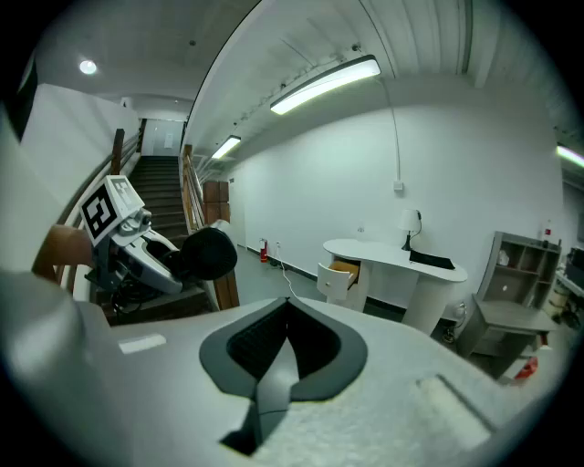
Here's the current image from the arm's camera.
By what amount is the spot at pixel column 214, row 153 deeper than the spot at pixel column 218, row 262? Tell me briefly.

The spot at pixel column 214, row 153 is farther by 237cm.

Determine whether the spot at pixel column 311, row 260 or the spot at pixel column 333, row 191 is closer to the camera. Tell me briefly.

It's the spot at pixel column 333, row 191.

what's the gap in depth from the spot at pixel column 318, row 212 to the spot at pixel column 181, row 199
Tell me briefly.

The spot at pixel column 181, row 199 is farther by 28cm.

